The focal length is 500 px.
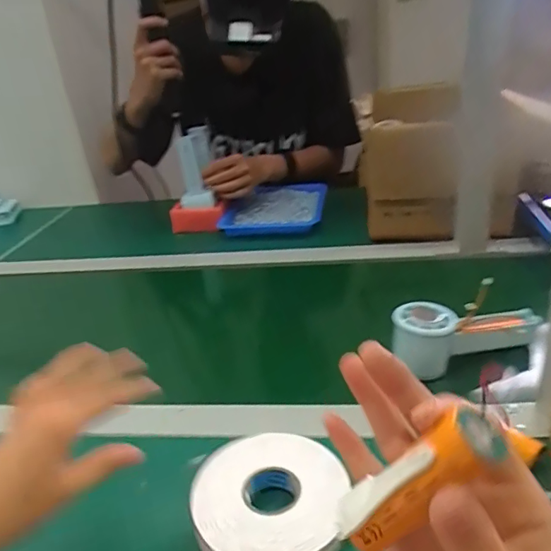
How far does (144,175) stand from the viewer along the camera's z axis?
1.132 m

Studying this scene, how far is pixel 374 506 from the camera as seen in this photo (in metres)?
0.186

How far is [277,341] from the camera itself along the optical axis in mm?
1176

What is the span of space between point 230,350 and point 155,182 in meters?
0.438

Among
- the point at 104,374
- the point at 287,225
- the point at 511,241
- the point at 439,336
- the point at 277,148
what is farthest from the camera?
the point at 277,148

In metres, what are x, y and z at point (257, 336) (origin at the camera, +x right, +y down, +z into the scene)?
(-0.042, 0.142, 1.154)

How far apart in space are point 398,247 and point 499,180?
0.167 m

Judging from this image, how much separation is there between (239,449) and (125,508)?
10.0 centimetres

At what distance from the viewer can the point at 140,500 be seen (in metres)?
0.400

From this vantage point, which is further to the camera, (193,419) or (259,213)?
(259,213)

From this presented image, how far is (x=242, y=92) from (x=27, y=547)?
856 millimetres

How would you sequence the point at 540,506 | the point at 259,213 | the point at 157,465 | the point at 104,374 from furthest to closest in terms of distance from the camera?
the point at 259,213, the point at 157,465, the point at 104,374, the point at 540,506

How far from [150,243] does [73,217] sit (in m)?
0.299

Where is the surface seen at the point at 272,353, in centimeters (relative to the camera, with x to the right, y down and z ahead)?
(-0.8, 18.8, 119.6)

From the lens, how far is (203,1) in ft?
2.632

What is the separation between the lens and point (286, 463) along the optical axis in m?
0.385

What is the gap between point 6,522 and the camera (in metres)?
0.284

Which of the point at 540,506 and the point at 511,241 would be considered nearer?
the point at 540,506

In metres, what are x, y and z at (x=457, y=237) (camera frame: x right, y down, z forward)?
(0.263, -0.056, 0.718)

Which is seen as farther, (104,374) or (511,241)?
(511,241)

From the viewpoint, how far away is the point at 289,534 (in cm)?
33.0

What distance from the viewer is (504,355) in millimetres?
519

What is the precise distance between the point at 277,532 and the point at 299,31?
0.881 meters
